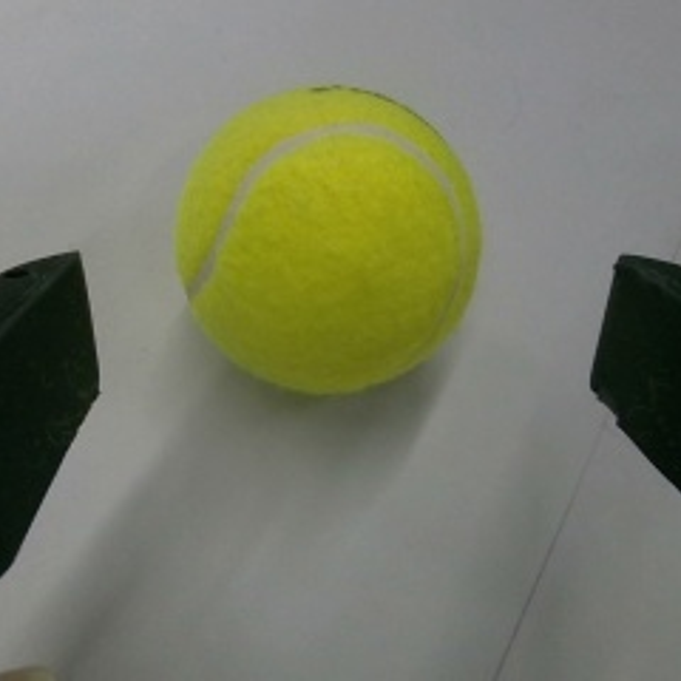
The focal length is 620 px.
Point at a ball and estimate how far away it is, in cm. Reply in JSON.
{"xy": [330, 239], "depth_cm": 10.9}
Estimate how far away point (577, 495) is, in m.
0.16
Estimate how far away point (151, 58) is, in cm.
20.5
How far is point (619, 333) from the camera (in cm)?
9.3
